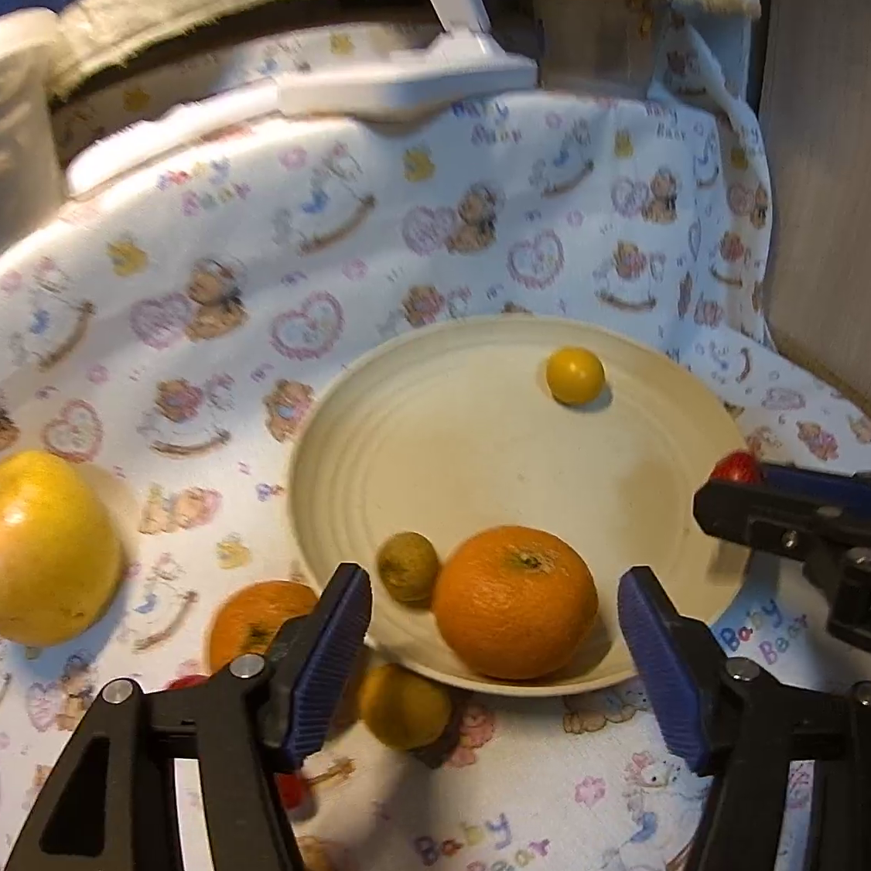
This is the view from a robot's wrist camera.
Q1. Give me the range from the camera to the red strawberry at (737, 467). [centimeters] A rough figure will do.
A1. about 14 centimeters

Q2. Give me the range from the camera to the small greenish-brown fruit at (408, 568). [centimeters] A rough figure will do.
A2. about 16 centimeters

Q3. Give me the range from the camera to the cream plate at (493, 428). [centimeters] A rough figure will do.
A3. about 23 centimeters

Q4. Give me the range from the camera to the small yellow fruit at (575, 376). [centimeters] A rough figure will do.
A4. about 23 centimeters

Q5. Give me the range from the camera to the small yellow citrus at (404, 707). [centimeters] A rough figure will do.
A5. about 12 centimeters

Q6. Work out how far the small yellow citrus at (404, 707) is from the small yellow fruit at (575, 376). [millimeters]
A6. about 166 millimeters

